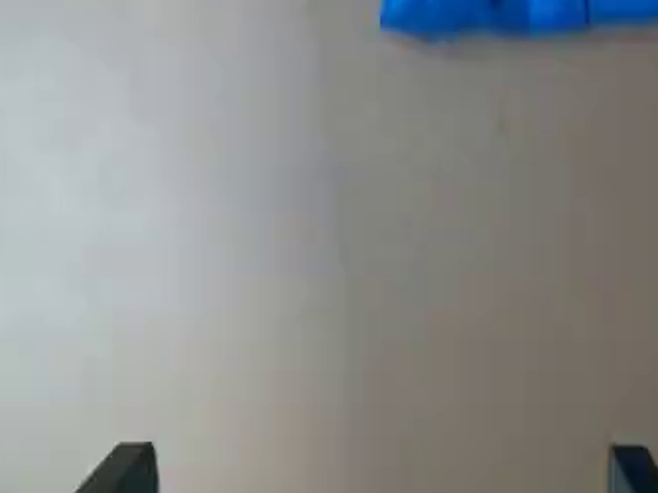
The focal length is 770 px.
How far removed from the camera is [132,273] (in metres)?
0.533

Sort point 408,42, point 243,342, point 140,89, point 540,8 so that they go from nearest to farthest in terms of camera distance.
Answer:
point 540,8 < point 408,42 < point 140,89 < point 243,342

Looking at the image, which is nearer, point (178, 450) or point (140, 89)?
point (140, 89)

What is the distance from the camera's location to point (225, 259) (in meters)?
0.518

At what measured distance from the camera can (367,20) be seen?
1.442ft

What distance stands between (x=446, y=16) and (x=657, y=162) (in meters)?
0.158

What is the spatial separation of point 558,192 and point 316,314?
0.590ft

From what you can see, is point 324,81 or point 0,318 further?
point 0,318

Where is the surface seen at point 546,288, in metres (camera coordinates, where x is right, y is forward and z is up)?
(0.141, 0.486, -0.028)

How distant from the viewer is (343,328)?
523 mm

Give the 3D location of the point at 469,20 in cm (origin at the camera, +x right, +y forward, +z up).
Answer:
(7.9, 41.3, 12.6)

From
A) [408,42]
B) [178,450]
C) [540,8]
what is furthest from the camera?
[178,450]

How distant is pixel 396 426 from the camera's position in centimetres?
54.6

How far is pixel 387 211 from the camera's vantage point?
0.485 meters

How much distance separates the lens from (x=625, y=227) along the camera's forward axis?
461mm

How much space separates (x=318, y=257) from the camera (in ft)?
1.658

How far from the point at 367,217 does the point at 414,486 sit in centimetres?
20.9

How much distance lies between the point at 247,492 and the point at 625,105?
1.267 feet

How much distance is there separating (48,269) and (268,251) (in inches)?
6.02

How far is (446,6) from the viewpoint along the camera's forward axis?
0.410 metres

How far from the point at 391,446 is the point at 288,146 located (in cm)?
22.8

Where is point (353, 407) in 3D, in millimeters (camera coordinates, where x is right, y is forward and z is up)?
(19, 545, -111)
